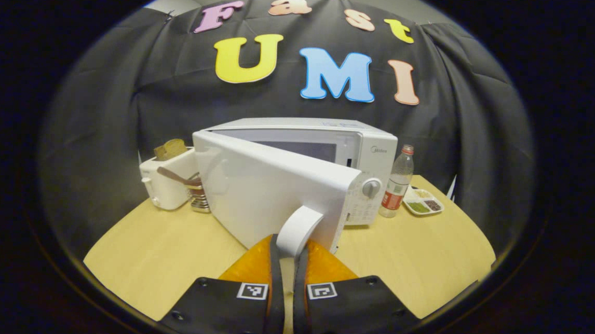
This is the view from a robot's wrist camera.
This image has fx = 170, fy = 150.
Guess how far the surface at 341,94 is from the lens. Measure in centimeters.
72.1

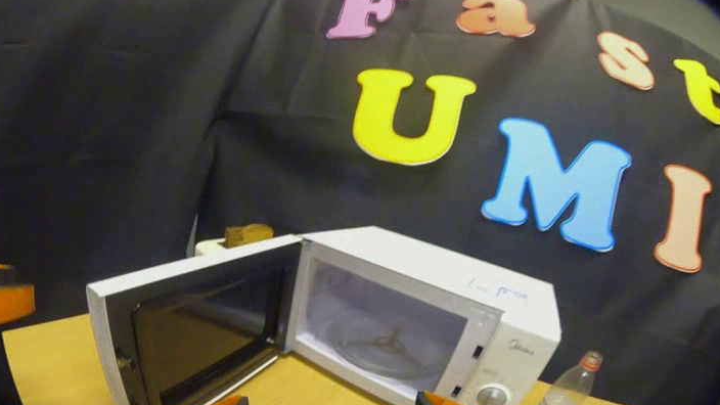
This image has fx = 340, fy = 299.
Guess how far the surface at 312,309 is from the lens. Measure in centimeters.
55.2

